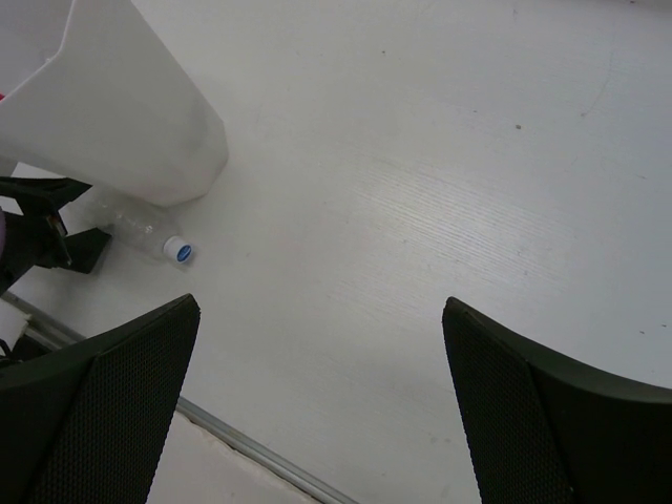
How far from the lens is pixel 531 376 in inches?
3.22

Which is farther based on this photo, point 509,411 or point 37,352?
point 37,352

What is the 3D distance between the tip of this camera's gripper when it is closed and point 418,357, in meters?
0.352

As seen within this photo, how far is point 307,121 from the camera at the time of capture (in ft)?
1.851

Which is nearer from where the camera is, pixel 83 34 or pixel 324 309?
pixel 83 34

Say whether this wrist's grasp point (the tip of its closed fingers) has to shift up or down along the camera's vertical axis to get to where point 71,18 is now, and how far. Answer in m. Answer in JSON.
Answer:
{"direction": "up", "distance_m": 0.194}

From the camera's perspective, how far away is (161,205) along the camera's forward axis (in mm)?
573

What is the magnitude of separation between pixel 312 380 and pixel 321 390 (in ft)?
0.052

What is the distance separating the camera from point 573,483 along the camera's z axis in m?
0.070

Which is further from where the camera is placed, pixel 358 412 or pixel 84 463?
pixel 358 412

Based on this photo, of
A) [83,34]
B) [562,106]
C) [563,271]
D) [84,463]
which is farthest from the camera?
[562,106]

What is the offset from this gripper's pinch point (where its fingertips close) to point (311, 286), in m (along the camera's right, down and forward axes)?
(-0.025, 0.018, 0.368)

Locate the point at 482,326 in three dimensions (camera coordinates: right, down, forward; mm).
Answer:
(40, 19, 113)

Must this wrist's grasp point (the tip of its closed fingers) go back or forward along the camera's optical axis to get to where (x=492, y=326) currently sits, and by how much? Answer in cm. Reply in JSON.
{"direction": "back", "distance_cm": 3.5}

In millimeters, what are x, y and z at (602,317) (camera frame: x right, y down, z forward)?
(286, 64, 438)

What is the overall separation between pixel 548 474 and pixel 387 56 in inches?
22.62

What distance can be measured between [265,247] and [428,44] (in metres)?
0.347

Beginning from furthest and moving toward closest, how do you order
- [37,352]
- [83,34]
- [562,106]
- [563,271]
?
[37,352] → [562,106] → [563,271] → [83,34]

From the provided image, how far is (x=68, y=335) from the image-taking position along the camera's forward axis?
58.7 centimetres

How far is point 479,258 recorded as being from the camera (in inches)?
18.83

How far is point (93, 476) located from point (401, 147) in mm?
497

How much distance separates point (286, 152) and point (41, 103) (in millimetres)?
296

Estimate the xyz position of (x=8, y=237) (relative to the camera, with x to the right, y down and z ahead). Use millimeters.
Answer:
(-378, -24, 469)

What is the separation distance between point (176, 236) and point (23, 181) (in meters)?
0.189

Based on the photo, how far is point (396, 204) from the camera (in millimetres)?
513

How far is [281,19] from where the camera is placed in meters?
0.606

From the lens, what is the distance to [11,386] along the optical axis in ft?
0.224
